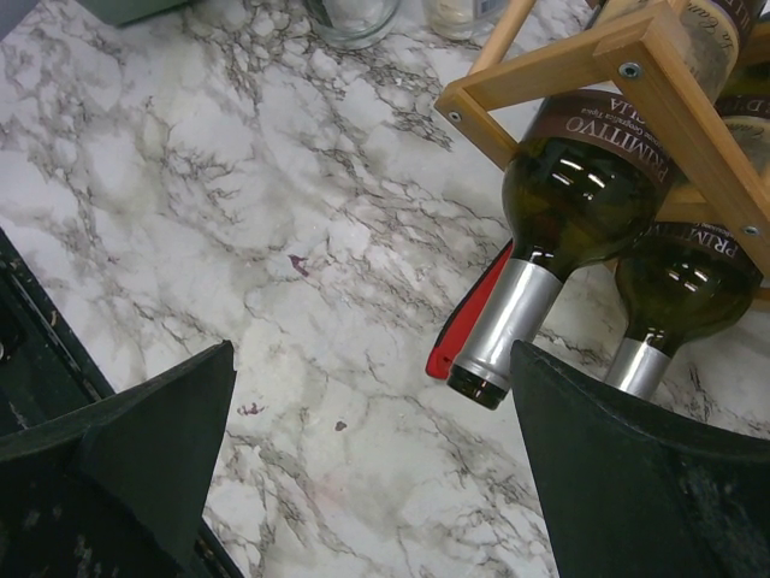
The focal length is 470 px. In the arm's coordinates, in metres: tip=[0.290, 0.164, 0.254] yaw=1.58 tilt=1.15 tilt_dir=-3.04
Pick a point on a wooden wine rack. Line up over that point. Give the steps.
Wooden wine rack: at (566, 66)
Where the gripper would land: (443, 395)
Gap right in the image ≈ 0.075 m
Gap up in the image ≈ 0.116 m
Image right, in the arm's axes = (cos(yaw), sin(yaw)) = (cos(1.58), sin(1.58)) = (-0.009, 1.000)
Image up, in the arm's axes = (-sin(yaw), cos(yaw)) = (-1.000, -0.009)
Move = gap right × image right + gap up × image up = 0.075 × (-0.009, 1.000) + 0.116 × (-1.000, -0.009) = (-0.117, 0.074) m
New position = tip + move = (0.290, 0.164) + (-0.117, 0.074) = (0.173, 0.238) m
Distance to move = √((-0.117)² + 0.074²) = 0.138 m
Lined up already (within 0.02 m)? 0.138 ≥ 0.02, so no
